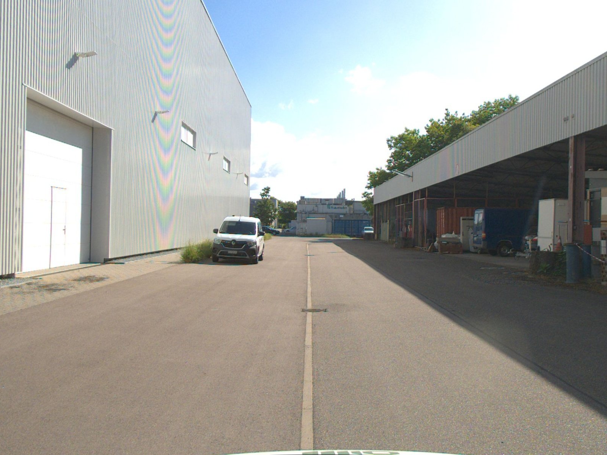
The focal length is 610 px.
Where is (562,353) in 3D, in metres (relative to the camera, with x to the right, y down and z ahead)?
(3.11, 1.45, 7.29)

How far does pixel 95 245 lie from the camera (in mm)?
21121

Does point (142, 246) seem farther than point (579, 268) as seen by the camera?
Yes

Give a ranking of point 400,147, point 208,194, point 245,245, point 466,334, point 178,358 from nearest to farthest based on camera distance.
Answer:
1. point 178,358
2. point 466,334
3. point 245,245
4. point 208,194
5. point 400,147

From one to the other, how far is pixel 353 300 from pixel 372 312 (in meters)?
1.88

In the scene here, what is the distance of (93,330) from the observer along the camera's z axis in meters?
8.67

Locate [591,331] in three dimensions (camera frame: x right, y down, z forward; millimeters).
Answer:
(4105, 1414, 8656)

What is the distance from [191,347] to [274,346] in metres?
1.07

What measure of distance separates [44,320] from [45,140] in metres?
9.65

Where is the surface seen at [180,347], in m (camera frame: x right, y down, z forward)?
(-1.54, 1.44, 7.73)

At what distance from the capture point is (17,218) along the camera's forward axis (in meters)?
14.4

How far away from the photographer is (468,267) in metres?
22.4

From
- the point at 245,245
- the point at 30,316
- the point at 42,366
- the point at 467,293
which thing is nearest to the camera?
the point at 42,366

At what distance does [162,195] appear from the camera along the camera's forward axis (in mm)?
28550

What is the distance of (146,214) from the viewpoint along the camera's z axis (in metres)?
25.7

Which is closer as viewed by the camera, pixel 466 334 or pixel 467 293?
pixel 466 334

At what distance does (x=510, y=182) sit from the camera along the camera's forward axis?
1911 inches

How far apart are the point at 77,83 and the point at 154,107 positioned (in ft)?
29.0

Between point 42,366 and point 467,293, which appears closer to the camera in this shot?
point 42,366

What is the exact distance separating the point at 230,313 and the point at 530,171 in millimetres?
33423

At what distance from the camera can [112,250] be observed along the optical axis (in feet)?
70.0

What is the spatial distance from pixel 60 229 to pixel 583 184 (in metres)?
15.4

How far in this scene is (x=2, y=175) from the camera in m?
13.7
